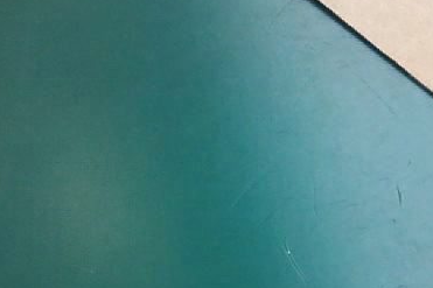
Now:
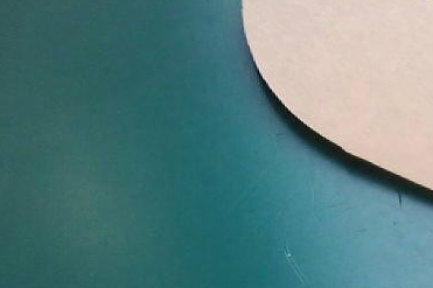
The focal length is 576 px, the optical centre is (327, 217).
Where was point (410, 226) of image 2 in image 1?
[410, 224]
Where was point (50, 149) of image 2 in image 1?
[50, 148]
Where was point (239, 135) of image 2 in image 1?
[239, 133]
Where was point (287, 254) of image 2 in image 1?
[287, 252]
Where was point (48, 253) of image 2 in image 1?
[48, 251]
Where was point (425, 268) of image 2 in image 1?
[425, 266]
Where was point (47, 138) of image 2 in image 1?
[47, 136]
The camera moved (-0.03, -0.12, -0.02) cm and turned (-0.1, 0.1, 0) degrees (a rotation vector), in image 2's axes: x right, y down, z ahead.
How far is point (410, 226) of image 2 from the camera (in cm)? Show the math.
Same point in image 1: (410, 224)
Lens distortion: small
With the camera's turn undone = (410, 224) rotated by (0.1, -0.1, 0) degrees = (409, 223)
Disparity in y = 223 - 226 = -3 px, too small to triangulate
Estimated depth ≈ 24.9 cm
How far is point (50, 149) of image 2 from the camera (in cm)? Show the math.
Same point in image 1: (50, 148)
Lens distortion: small
With the camera's turn undone = (50, 148) rotated by (0.1, -0.1, 0) degrees = (49, 147)
Disparity in y = 147 - 149 = -2 px, too small to triangulate
Estimated depth ≈ 28.0 cm
